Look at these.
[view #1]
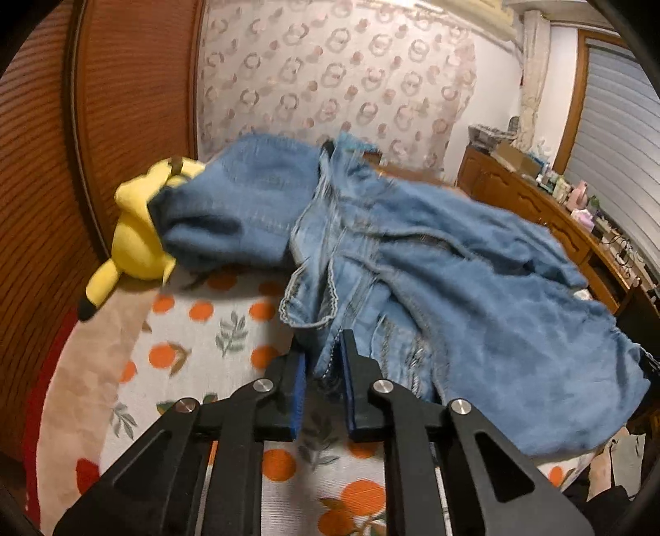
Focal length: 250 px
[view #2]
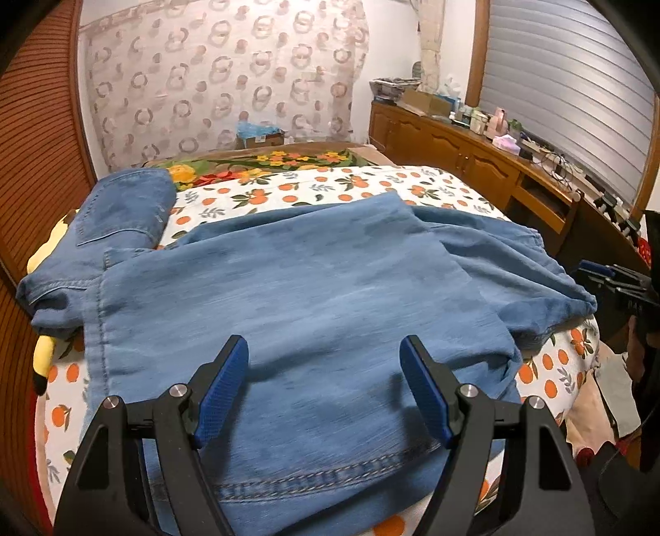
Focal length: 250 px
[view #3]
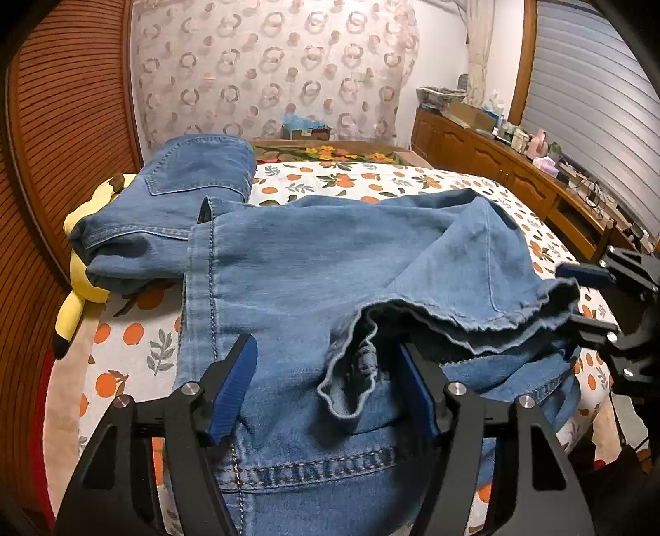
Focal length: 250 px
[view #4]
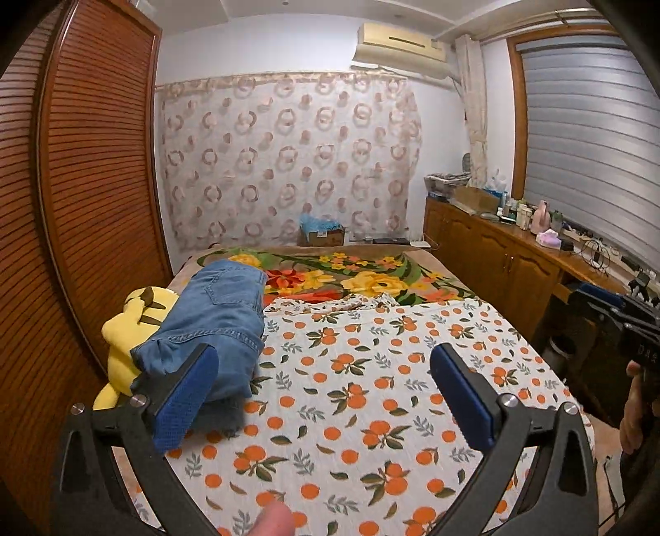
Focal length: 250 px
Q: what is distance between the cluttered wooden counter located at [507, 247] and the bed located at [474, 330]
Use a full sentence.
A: The distance separating the cluttered wooden counter located at [507, 247] and the bed located at [474, 330] is roughly 121.4 cm.
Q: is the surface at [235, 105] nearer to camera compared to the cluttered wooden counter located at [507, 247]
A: No.
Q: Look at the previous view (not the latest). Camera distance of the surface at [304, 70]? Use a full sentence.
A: The distance between the camera and the surface at [304, 70] comes out to 145.2 cm.
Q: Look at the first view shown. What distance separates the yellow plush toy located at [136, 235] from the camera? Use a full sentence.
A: The distance between the lens and the yellow plush toy located at [136, 235] is 41.5 cm.
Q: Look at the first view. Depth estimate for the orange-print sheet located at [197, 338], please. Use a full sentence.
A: The z-distance from the camera to the orange-print sheet located at [197, 338] is 16.6 cm.
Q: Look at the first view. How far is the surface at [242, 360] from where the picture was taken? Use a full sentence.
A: Relative to the camera, the surface at [242, 360] sits at a depth of 16.1 cm.
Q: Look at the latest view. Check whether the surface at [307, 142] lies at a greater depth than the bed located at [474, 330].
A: Yes.
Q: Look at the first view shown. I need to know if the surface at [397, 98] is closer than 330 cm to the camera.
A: Yes.
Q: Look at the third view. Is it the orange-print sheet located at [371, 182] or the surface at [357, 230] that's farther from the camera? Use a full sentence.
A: For the orange-print sheet located at [371, 182] versus the surface at [357, 230], the deeper object is the orange-print sheet located at [371, 182].
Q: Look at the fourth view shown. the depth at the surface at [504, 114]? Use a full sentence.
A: Measured from the camera, the surface at [504, 114] is 134.0 cm away.
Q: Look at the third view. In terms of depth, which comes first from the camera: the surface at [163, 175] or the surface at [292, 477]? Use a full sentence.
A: Comparing the surface at [163, 175] with the surface at [292, 477], the nearer to the camera is the surface at [292, 477].
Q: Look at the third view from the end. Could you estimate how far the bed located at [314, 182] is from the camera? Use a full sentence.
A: From where the picture was taken, the bed located at [314, 182] is about 38.0 cm away.
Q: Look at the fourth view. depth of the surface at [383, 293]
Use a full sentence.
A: Seen from the camera, the surface at [383, 293] lies at a depth of 105.5 cm.
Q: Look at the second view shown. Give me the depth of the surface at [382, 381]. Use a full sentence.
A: The surface at [382, 381] sits 12.9 cm from the camera.
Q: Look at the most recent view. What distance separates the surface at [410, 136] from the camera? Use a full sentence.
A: The camera sees the surface at [410, 136] at a depth of 187.6 cm.
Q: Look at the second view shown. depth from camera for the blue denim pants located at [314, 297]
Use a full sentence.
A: The camera is separated from the blue denim pants located at [314, 297] by 18.1 cm.
